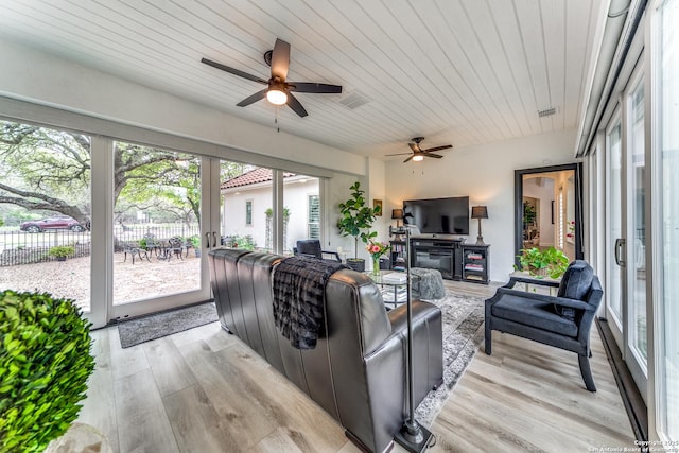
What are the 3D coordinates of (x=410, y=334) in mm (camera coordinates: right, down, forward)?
(381, 585, 1382)

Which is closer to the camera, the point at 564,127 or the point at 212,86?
the point at 212,86

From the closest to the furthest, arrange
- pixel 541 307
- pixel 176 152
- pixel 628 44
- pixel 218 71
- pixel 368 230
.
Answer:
pixel 628 44 → pixel 541 307 → pixel 218 71 → pixel 176 152 → pixel 368 230

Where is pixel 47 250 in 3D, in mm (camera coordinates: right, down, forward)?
(-3067, 256, 2682)

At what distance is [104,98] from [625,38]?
14.4 ft

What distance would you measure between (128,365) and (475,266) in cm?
522

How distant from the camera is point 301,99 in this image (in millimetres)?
3303

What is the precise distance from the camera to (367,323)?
1.21m

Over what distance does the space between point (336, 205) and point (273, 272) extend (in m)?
4.17

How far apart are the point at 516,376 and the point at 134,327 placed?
12.6 feet

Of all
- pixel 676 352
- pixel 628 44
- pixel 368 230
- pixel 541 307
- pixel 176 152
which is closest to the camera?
pixel 676 352

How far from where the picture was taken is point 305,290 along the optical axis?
137cm

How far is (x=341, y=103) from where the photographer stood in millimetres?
3424

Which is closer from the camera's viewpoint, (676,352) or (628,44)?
(676,352)

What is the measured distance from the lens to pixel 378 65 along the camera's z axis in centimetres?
260

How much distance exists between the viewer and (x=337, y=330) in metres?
1.28

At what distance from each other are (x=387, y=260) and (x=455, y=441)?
3.37 meters

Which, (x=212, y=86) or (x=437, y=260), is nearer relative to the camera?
(x=212, y=86)

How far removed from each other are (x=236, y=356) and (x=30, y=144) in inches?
116

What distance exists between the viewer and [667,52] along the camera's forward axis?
4.05ft

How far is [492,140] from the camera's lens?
4.99 meters

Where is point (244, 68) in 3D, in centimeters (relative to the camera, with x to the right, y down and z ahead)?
(-98, -164, 265)

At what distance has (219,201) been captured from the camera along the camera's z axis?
3.81 meters
